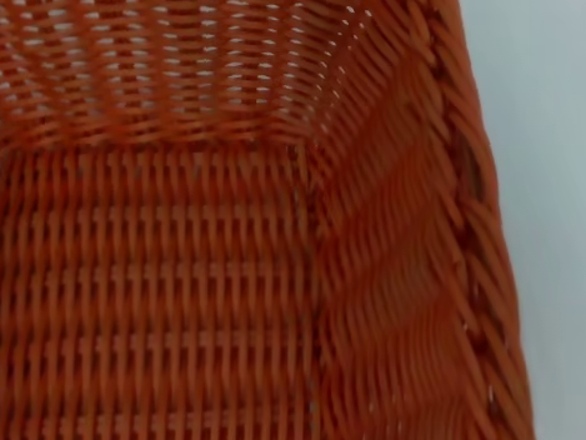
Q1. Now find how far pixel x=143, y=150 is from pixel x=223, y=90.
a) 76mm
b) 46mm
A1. b

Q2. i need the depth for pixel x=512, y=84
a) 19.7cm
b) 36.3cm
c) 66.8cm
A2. b

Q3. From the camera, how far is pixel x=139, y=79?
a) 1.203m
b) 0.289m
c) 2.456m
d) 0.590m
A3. b

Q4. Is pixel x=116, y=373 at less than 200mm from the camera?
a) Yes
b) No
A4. b

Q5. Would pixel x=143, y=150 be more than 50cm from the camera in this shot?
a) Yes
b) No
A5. b

